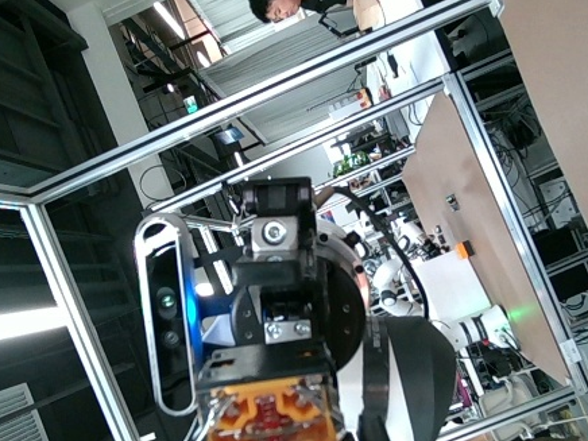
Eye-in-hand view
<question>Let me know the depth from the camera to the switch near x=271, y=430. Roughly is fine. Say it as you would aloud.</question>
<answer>twelve centimetres</answer>
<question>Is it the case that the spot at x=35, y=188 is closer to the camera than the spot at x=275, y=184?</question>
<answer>no</answer>
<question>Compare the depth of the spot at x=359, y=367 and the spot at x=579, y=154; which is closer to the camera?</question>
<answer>the spot at x=359, y=367</answer>
